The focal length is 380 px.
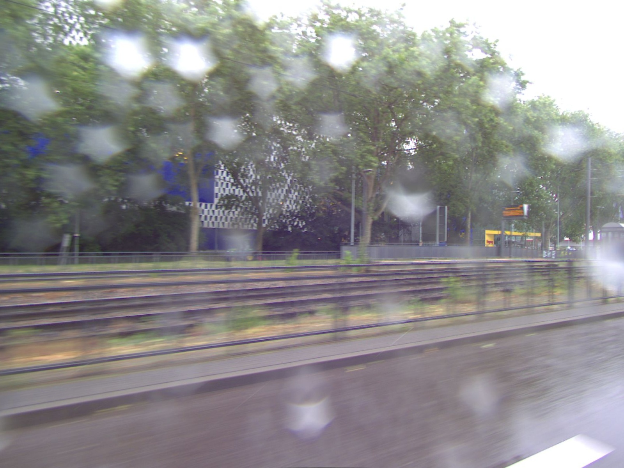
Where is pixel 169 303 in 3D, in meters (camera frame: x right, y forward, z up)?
(-3.59, 9.81, -1.69)

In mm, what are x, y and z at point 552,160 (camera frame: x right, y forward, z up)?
(28485, 44527, 8385)

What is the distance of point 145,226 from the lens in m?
32.1

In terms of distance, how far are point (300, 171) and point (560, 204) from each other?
41491 mm

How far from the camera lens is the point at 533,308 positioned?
23.5 feet

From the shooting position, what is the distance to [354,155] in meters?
26.4

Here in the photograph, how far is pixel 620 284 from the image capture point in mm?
10845

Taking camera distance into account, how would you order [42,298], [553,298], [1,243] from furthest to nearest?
[1,243] → [42,298] → [553,298]

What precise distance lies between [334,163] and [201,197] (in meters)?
31.2

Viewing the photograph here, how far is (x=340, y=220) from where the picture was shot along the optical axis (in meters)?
53.4

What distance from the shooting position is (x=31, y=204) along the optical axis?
3345 cm

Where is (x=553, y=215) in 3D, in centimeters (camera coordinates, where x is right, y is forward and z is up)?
(3623, 5632, 274)

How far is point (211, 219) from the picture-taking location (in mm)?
53277

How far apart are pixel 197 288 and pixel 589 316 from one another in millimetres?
10603

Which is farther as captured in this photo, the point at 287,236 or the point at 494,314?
the point at 287,236

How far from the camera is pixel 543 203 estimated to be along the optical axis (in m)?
49.1

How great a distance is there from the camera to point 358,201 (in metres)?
31.9

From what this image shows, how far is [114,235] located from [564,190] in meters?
54.1

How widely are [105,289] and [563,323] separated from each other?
1184 cm

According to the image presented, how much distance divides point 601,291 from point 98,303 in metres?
11.6

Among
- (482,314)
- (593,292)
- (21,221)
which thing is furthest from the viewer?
(21,221)

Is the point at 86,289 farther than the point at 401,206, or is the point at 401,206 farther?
the point at 401,206

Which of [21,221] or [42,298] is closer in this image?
[42,298]
